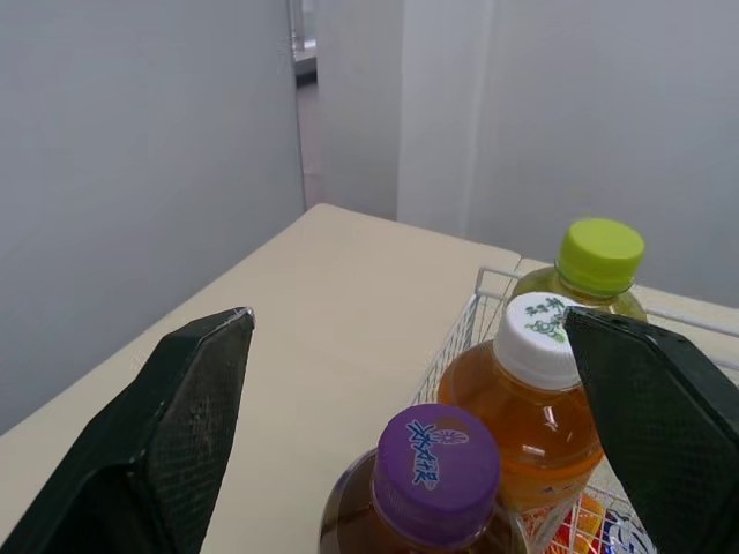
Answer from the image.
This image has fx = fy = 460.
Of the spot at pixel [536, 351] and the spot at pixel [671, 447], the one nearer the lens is the spot at pixel [671, 447].
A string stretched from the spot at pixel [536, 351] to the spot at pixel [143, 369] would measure 10.9 cm.
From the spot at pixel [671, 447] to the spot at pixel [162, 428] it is 7.4 cm.
